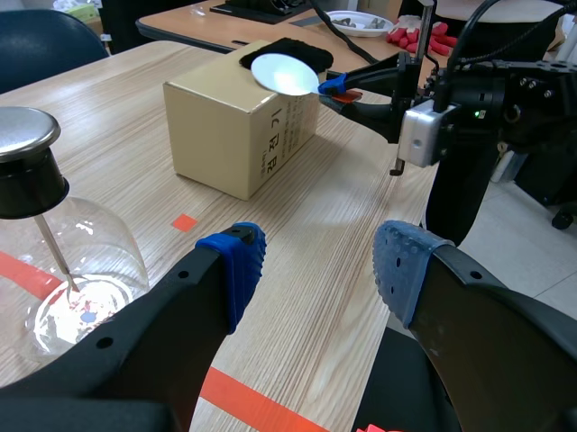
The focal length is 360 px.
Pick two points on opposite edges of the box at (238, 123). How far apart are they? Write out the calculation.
Physical size ~ 13.0 cm
Edges: (190, 71), (279, 169)
Apparent size = sqrt((279 - 190)**2 + (169 - 71)**2) = 132 px
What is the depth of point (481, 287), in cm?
9.0
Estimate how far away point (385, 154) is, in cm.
43.9
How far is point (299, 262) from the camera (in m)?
0.307
